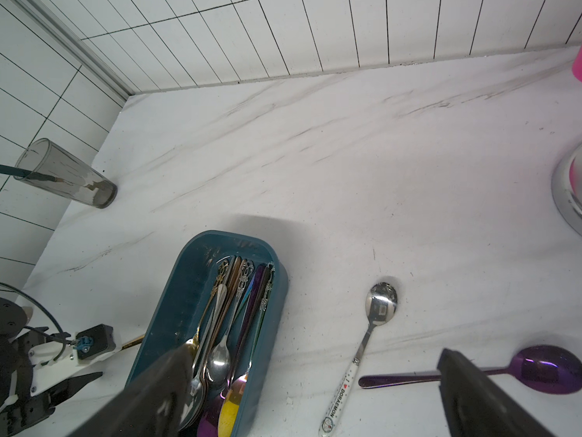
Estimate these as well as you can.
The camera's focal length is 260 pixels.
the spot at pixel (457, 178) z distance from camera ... 34 centimetres
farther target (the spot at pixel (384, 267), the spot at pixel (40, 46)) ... the spot at pixel (40, 46)
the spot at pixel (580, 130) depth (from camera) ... 30 centimetres
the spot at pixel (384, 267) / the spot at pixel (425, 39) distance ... 37 centimetres
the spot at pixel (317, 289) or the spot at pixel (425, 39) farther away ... the spot at pixel (425, 39)
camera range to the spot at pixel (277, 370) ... 34 centimetres
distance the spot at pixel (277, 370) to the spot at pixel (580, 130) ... 48 centimetres
